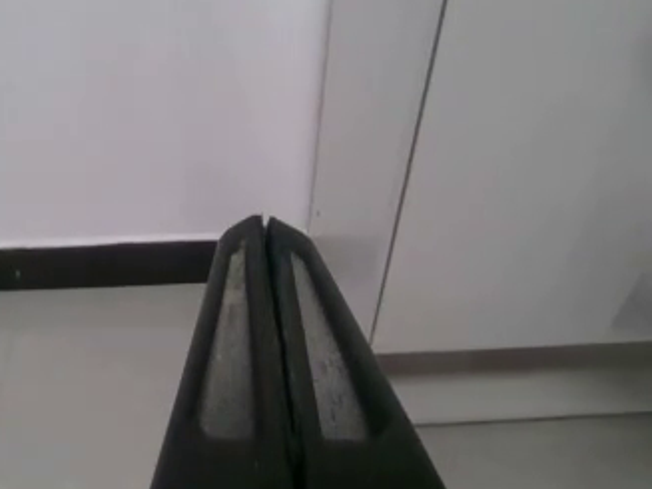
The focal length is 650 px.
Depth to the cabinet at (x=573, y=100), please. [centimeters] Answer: 43.5cm from the camera.
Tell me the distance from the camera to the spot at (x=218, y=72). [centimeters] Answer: 60.5cm, roughly.
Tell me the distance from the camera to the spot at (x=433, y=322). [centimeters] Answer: The camera is 54.3cm from the spot at (x=433, y=322).
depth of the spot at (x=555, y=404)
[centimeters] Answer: About 68.8cm.
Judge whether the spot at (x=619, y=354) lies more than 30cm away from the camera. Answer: yes
